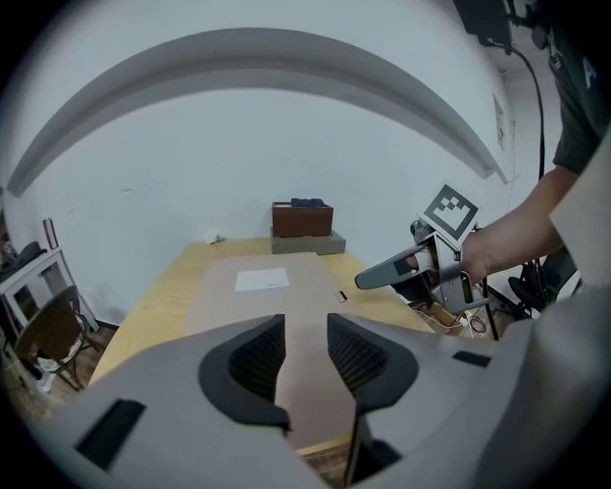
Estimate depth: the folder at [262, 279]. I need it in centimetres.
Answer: That's 26.6 centimetres.
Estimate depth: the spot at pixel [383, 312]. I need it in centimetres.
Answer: That's 26.4 centimetres.
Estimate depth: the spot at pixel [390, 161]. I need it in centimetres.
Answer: That's 59.7 centimetres.
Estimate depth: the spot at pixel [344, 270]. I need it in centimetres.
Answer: That's 40.3 centimetres.
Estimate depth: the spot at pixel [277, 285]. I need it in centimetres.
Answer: That's 25.5 centimetres.
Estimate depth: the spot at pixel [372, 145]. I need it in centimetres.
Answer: That's 55.3 centimetres.
